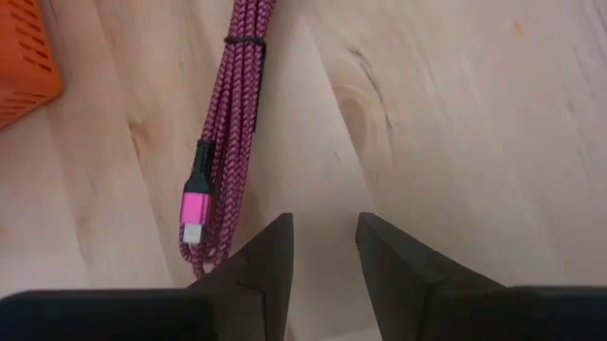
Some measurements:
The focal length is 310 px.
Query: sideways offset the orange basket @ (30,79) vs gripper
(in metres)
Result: 0.128 metres left
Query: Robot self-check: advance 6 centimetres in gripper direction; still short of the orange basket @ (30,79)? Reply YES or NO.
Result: NO
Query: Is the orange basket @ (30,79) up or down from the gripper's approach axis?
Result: up
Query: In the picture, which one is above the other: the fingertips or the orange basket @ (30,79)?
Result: the orange basket @ (30,79)
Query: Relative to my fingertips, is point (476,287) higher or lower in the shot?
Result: lower
